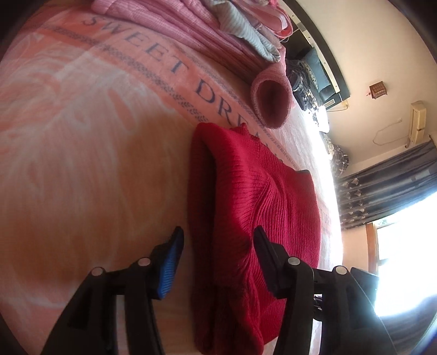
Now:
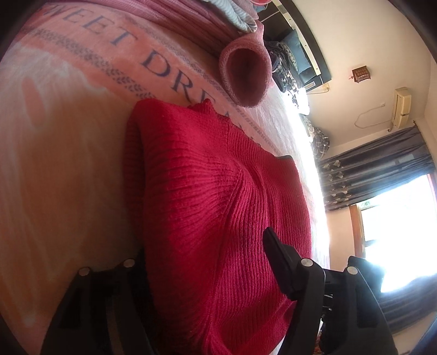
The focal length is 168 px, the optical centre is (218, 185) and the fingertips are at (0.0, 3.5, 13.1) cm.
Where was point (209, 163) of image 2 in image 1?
[250, 170]
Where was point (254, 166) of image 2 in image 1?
[278, 177]
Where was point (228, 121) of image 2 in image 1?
[258, 140]
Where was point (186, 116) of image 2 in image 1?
[234, 137]
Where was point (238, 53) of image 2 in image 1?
[265, 84]
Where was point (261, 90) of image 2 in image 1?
[284, 115]
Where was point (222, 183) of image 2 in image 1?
[256, 184]
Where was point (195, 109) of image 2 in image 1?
[237, 131]
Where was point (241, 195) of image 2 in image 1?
[268, 195]
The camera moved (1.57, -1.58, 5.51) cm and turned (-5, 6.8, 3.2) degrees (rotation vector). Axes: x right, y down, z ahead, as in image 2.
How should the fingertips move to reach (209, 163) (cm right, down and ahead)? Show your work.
Match in image 1: (250, 170)
Lens distortion: small
Corrected for the turn = (250, 170) rotated by (5, -6.8, -3.2) degrees = (229, 154)
Disparity in x = 229 - 209 = 20 px
Pixels from centre = 229 - 218 = 11 px
Depth = (focal length * move right - pixels from centre * move ahead) / disparity = (168 * 1.57 - 11 * 5.51) / 20 = (263.76 - 60.61) / 20 = 203.15 / 20 = 10.2 cm
Right of the camera = (x - centre x) * depth / focal length = (209 - 218) * 10.2 / 168 = -0.5 cm
Down from the camera = (y - centre y) * depth / focal length = (163 - 185) * 10.2 / 168 = -1.3 cm
From the fingertips = (right, down, depth) - fingertips = (-0.5, -1.3, 10.2) - (0.0, 3.5, 13.1) = (-0.5, -4.8, -2.9) cm
Would closing now pinch that exact spot? no
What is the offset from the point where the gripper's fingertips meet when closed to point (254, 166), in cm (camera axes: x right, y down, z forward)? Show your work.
Match in image 1: (278, 177)
Lens distortion: small
Corrected for the turn = (278, 177) rotated by (5, -6.8, -3.2) degrees = (256, 160)
Disparity in y = 160 - 166 = -6 px, too small to triangulate
Estimated depth: about 18.8 cm
Right of the camera: about 4.2 cm
Down from the camera: about -2.2 cm
From the fingertips = (right, down, depth) - fingertips = (4.2, -2.2, 18.8) - (0.0, 3.5, 13.1) = (4.2, -5.7, 5.7) cm
Would closing now pinch that exact spot? no
